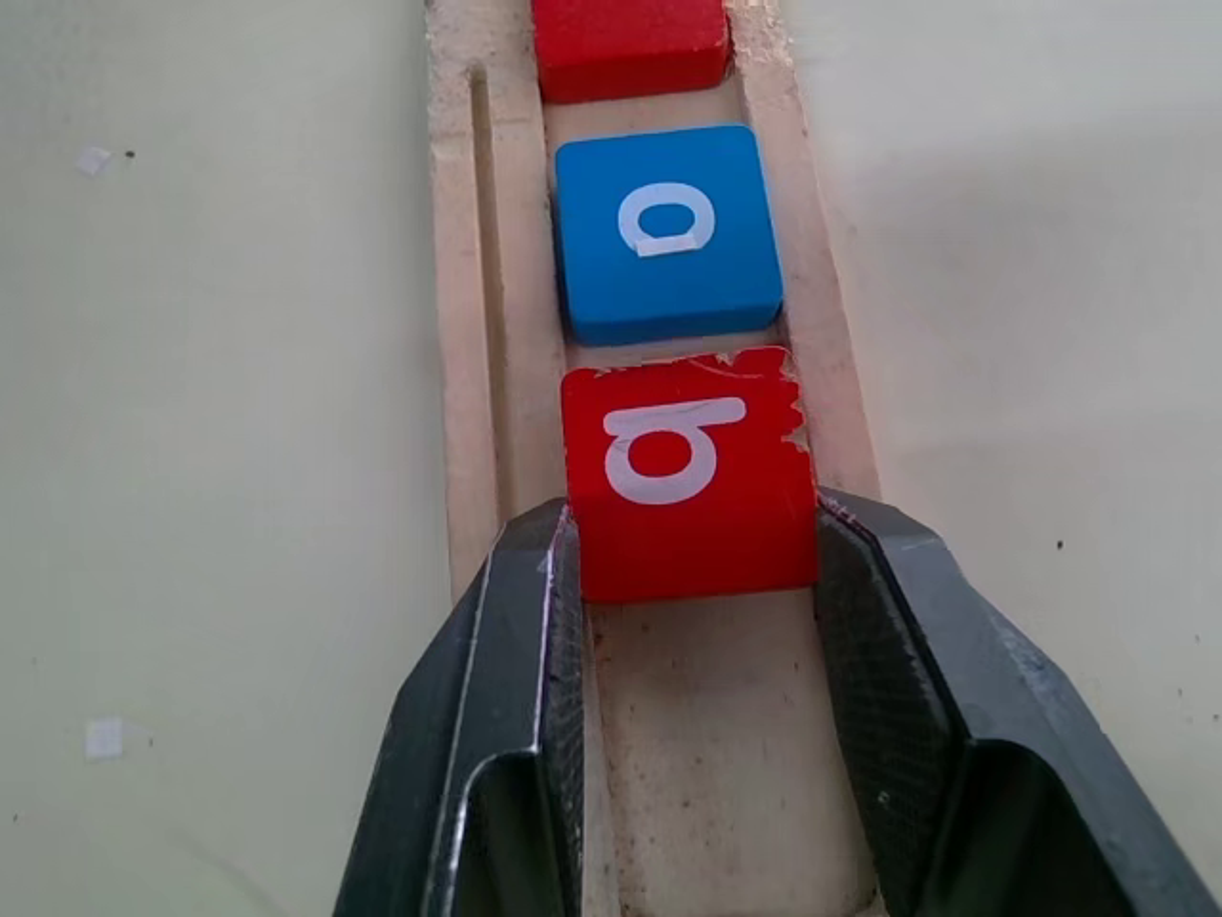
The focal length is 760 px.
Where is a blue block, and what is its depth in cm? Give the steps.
Pixel: (642, 199)
Endpoints: (559, 246), (770, 224)
Size in the image = √((770 − 559)² + (246 − 224)²) = 212 px
True size ≈ 3.1 cm
Distance from the camera = focal length × true size / size in the image = 760 × 3.1 / 212 = 11.1 cm
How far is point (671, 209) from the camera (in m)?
0.112
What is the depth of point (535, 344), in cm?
11.4
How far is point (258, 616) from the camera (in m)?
0.111
